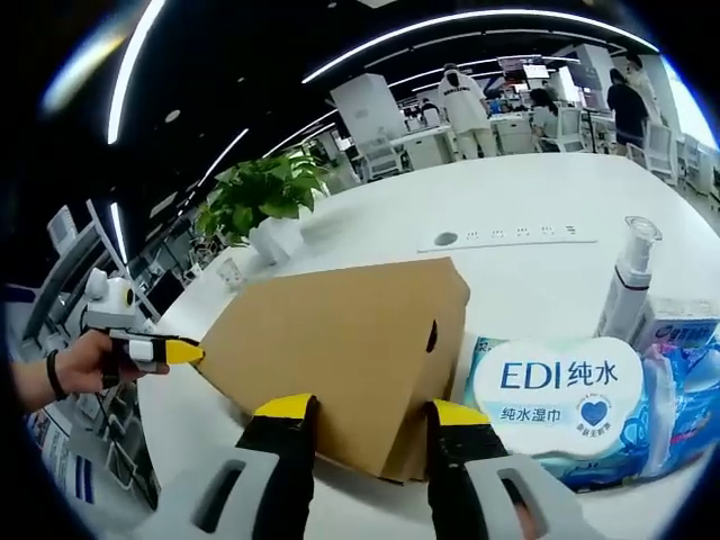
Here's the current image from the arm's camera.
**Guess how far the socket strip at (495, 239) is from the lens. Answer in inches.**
about 12.6 in

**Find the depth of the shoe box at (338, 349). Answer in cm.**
about 13.7 cm

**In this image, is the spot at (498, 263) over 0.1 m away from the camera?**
yes

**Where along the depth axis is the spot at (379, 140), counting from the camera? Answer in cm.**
about 285.2 cm

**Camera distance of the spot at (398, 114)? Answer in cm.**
about 430.2 cm

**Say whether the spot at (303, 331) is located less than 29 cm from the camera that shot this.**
yes

